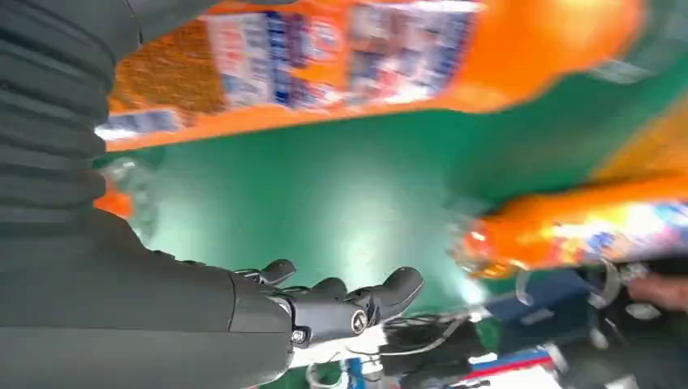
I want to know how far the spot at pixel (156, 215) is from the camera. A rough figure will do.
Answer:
12 inches.
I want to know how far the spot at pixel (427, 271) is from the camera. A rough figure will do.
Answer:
22 inches.
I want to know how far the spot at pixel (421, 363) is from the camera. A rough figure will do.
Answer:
35 inches.
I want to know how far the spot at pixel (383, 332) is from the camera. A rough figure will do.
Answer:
33 inches.
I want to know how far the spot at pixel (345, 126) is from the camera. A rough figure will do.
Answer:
10 inches.
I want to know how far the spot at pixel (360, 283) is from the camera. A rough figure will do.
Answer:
21 inches.
